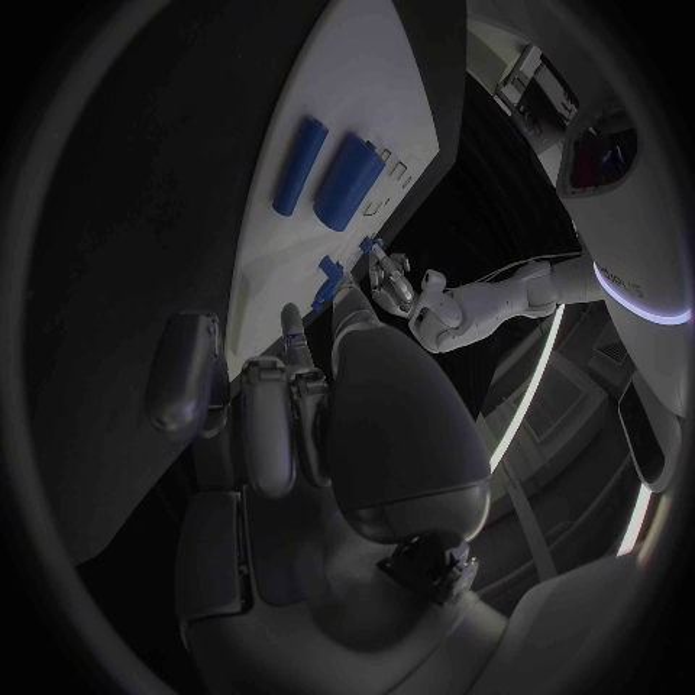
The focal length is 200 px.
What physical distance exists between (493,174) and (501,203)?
0.16 m

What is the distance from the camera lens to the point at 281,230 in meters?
0.15

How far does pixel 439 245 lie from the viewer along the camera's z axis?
101.7 cm

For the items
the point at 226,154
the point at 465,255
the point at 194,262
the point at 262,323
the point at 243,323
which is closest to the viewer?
the point at 226,154

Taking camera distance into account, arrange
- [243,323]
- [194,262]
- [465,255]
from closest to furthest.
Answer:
[194,262] < [243,323] < [465,255]

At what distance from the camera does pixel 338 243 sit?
235mm

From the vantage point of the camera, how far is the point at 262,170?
89mm

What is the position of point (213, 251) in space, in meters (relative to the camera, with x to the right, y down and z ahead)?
(-0.087, -0.052, 0.108)

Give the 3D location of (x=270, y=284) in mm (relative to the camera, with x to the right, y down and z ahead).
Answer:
(-66, -45, 165)

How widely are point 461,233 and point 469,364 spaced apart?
26.93 inches

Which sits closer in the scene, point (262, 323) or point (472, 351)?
point (262, 323)

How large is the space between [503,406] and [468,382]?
1454 millimetres

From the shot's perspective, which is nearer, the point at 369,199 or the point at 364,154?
the point at 364,154

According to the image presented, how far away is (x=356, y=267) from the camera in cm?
54.9

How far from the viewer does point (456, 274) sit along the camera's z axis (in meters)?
1.02

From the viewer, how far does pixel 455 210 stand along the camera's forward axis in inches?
39.10

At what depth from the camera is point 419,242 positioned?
1024 millimetres

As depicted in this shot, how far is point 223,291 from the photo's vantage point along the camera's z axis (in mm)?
148

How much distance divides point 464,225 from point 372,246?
1056 mm

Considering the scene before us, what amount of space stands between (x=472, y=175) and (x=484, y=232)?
1.001ft

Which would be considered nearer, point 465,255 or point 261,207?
point 261,207

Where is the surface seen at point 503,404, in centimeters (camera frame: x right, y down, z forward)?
(203.9, 58.3, 194.9)

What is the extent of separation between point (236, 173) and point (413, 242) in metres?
1.13
